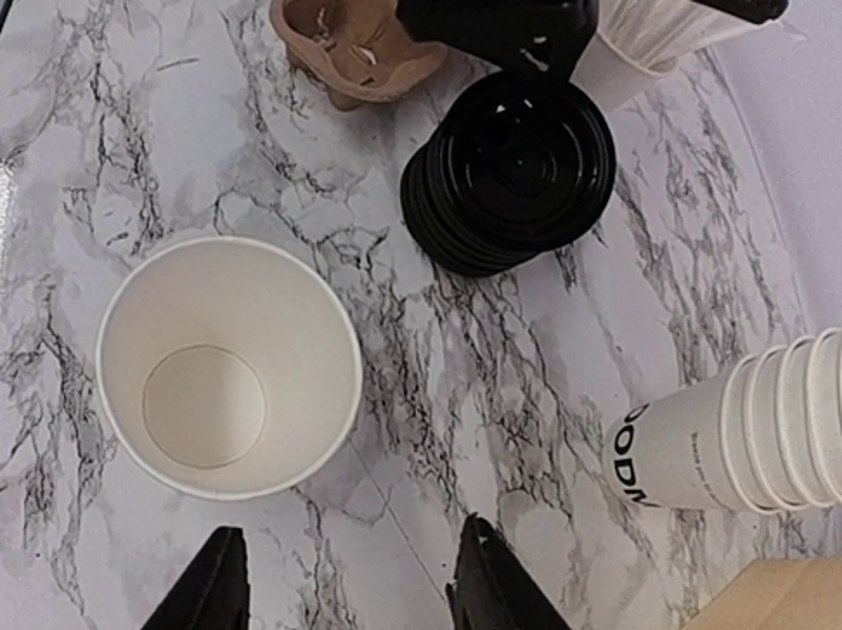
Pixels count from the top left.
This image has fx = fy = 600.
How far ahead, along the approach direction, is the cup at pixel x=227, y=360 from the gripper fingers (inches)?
Approx. 7.1in.

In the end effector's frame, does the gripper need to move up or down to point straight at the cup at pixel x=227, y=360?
It's down.

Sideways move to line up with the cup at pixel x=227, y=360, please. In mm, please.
Just about 60mm left.

